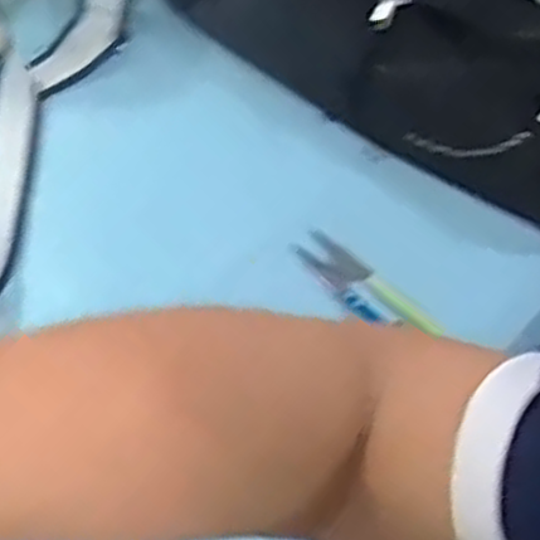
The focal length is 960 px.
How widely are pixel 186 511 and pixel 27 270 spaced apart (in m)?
0.24

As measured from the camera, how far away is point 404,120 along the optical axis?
54.9 cm

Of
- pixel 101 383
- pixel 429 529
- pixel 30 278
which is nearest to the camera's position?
pixel 101 383

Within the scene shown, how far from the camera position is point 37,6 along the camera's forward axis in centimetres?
57.3

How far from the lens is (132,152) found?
0.53 meters

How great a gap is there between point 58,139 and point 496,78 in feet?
0.81

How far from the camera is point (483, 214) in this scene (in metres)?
0.55

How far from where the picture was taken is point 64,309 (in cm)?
47.3

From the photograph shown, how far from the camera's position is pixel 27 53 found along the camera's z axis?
1.880ft

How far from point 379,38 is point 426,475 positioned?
32.4 cm

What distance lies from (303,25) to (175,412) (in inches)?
14.57

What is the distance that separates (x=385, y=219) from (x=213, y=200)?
0.10 m

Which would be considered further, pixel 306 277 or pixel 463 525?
pixel 306 277

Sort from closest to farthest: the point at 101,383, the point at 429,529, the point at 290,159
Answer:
the point at 101,383
the point at 429,529
the point at 290,159

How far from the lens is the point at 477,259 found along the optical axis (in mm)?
533

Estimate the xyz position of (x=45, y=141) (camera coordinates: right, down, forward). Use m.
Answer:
(-0.126, -0.072, 0.533)

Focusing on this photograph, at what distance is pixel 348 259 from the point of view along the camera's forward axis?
51.0cm

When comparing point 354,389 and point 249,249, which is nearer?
point 354,389

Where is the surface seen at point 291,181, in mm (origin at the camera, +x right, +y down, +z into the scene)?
(12, -49, 536)

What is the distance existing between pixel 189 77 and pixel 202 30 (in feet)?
0.15

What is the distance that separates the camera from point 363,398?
284 mm

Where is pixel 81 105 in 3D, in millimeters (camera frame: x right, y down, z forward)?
(-110, -96, 555)

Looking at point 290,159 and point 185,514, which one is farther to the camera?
point 290,159
